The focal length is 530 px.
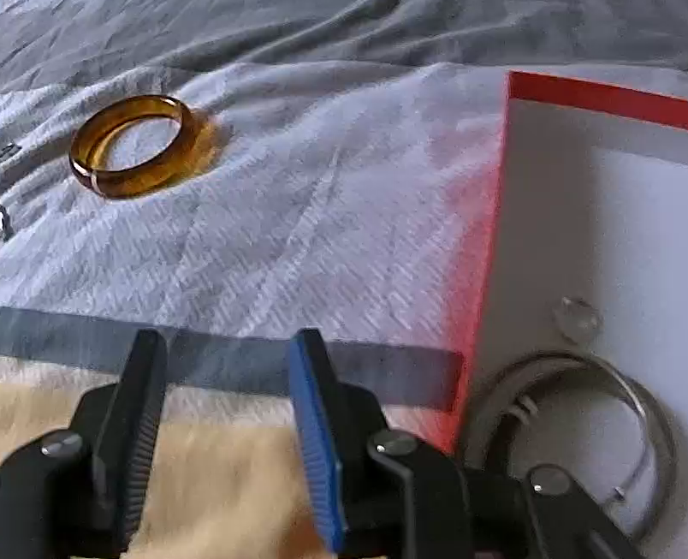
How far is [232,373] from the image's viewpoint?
0.19 metres

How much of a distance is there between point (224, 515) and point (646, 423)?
15.5 centimetres

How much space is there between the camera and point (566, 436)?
0.577 ft

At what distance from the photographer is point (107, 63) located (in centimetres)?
31.9

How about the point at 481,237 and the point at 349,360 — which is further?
the point at 481,237

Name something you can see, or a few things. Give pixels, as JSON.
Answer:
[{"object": "dark hoop bracelet", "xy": [570, 427]}, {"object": "amber bangle", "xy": [142, 145]}, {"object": "small clear ring", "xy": [576, 316]}]

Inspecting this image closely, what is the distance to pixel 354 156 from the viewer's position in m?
0.26

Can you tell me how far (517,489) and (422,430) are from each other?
0.325 feet

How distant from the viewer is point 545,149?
244mm

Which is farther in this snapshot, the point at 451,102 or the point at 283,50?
the point at 283,50

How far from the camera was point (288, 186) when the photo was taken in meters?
0.25

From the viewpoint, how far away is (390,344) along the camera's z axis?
0.20 metres

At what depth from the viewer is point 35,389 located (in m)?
0.19

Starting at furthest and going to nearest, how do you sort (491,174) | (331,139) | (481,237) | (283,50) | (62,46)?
(62,46)
(283,50)
(331,139)
(491,174)
(481,237)

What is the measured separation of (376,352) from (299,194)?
8.8 centimetres

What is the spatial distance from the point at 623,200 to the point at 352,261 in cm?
13.6

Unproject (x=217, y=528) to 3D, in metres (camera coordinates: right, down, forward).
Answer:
(-0.037, 0.083, 0.156)

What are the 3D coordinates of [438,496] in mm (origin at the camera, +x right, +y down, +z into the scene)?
(15, 32, 74)
